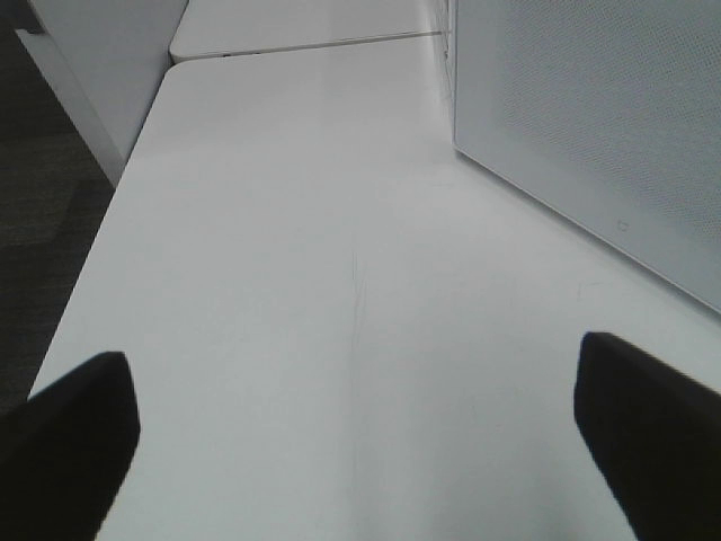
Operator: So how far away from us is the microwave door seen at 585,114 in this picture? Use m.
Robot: 0.386
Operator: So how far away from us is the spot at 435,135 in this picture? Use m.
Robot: 0.573
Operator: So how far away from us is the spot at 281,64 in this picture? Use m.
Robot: 0.701
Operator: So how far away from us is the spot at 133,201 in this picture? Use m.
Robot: 0.567
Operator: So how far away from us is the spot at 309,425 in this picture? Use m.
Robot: 0.388
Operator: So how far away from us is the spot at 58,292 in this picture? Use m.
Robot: 1.485
